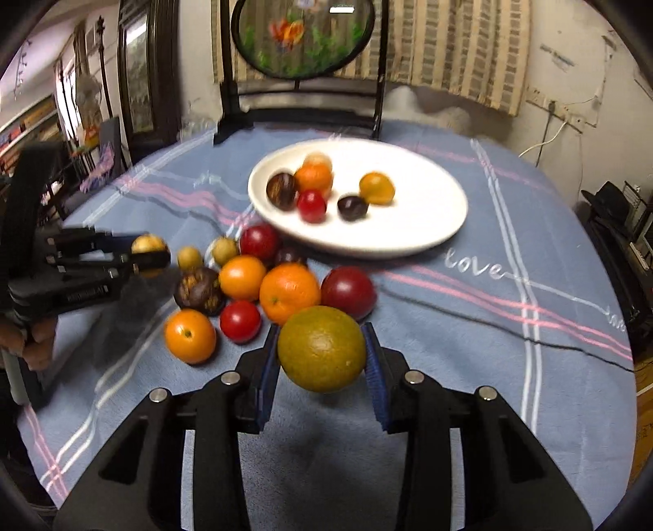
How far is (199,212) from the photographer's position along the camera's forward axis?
0.265 m

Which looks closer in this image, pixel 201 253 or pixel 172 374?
pixel 172 374

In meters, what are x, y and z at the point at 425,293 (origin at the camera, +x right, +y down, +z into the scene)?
(0.085, 0.023, 0.194)

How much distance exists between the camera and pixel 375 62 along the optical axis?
704 millimetres

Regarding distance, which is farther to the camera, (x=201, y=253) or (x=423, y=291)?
(x=201, y=253)

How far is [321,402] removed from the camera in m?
0.141

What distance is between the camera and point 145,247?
0.174 meters

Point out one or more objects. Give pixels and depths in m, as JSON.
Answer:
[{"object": "greenish-orange citrus", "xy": [323, 349], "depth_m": 0.092}, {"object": "white oval plate", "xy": [425, 229], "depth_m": 0.248}]

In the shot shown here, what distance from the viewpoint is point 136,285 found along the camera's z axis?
20.0 cm

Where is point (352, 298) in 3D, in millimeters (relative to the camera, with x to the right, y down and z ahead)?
(19, 21, 163)

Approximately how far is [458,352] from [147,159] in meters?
0.614

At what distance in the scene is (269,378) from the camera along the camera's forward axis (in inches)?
3.32

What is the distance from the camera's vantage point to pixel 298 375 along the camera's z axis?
0.093m

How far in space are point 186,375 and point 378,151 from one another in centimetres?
37.1

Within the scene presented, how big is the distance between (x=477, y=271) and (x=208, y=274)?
24.3 cm

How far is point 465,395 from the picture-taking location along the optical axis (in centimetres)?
6.9

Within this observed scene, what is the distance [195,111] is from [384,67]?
1427 millimetres

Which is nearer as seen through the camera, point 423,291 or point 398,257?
point 423,291
